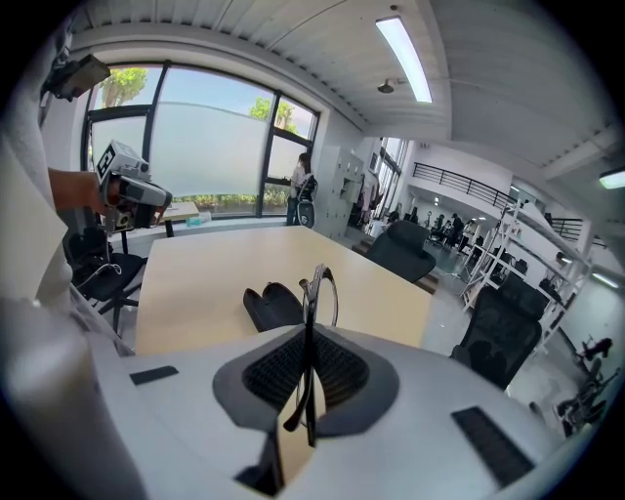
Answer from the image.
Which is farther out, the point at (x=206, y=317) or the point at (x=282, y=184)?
The point at (x=282, y=184).
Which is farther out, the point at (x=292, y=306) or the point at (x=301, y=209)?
The point at (x=301, y=209).
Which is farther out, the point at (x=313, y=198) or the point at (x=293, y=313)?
The point at (x=313, y=198).
